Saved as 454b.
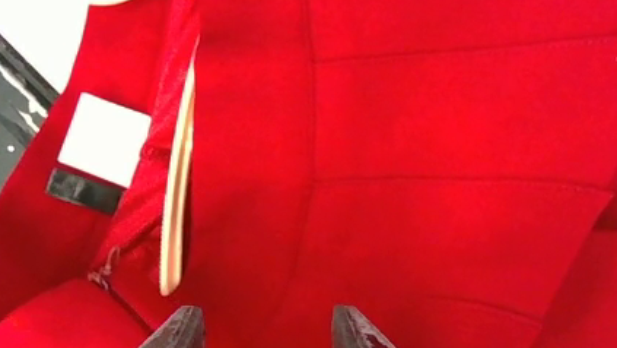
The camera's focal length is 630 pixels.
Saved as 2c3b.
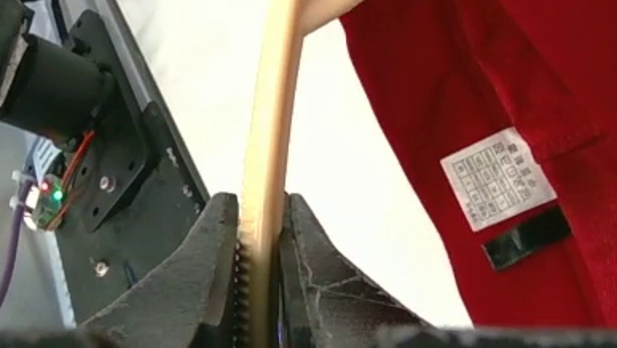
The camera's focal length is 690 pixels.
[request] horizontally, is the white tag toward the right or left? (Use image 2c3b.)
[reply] right
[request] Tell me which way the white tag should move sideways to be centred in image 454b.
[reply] right
